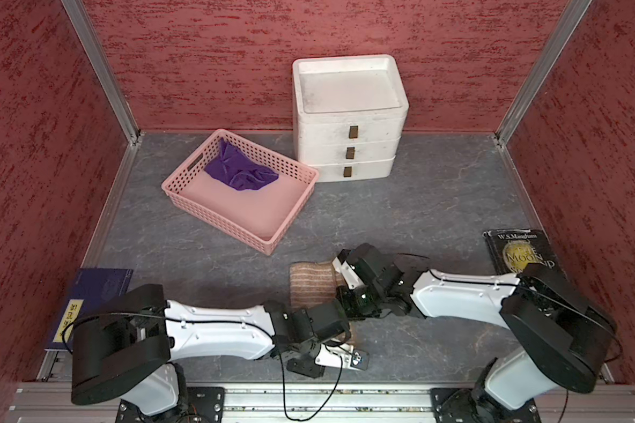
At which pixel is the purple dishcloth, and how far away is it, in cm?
(233, 168), 110.0 cm
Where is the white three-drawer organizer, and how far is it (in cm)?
(346, 136), 97.7 cm
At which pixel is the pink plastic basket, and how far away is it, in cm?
(260, 217), 103.9 cm
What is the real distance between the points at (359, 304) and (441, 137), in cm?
67.7
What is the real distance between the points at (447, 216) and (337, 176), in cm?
31.7
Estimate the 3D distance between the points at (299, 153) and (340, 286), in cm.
37.9
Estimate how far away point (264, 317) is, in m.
0.58
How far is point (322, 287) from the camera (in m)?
0.91
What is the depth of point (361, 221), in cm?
104.4
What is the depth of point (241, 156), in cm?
113.5
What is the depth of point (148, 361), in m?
0.42
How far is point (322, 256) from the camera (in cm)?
96.8
